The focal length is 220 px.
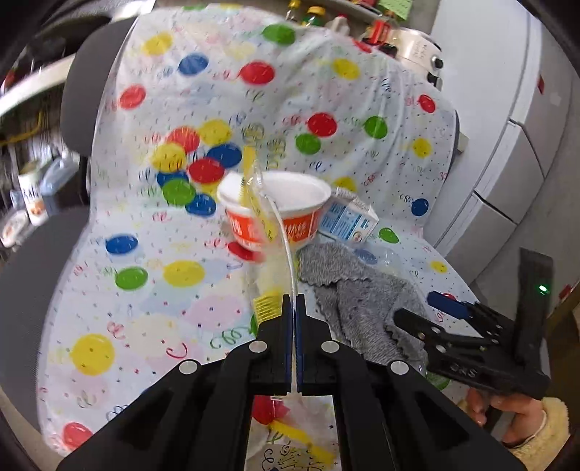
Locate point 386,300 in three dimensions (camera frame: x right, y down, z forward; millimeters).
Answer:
(109, 63, 241)

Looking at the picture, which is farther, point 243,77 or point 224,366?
point 243,77

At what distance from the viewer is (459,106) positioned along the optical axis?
0.47m

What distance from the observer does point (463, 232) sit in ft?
1.70

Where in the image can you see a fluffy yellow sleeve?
(552, 424)

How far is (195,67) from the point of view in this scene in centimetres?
21.1

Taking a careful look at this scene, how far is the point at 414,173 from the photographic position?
39.2 centimetres

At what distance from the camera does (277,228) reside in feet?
0.48

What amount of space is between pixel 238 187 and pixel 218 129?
0.11 m

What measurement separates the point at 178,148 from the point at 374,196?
1.159 feet

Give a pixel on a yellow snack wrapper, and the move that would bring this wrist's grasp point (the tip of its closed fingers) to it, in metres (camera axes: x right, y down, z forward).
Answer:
(268, 221), offset (-0.016, -0.052, 0.020)

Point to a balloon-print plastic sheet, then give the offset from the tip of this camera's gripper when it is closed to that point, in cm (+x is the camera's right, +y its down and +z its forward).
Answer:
[145, 308], offset (-14.6, 2.6, 5.1)

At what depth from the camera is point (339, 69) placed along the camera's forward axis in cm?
26.4

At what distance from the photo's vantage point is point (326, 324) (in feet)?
0.32

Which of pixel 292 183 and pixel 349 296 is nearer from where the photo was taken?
pixel 349 296

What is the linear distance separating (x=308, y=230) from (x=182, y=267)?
0.508 feet

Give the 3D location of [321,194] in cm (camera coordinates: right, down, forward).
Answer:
(3.7, -7.0, 28.5)

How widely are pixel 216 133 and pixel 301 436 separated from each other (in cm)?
35.7

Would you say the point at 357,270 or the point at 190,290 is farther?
the point at 357,270

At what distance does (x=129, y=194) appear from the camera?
27.0 cm
